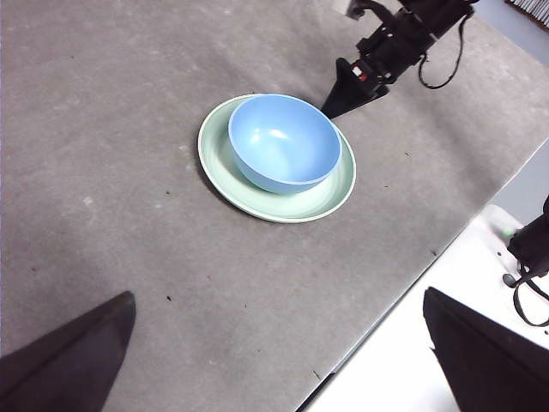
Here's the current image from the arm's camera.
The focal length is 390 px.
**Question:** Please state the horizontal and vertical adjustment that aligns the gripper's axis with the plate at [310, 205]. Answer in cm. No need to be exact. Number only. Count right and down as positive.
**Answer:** 3, 10

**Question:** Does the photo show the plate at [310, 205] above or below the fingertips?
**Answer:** Above

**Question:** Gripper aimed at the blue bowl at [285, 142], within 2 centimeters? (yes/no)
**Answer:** No

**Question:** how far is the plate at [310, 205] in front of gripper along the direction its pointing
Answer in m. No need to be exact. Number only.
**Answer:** 0.34

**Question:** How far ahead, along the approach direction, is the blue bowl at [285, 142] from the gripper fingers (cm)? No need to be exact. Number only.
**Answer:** 41

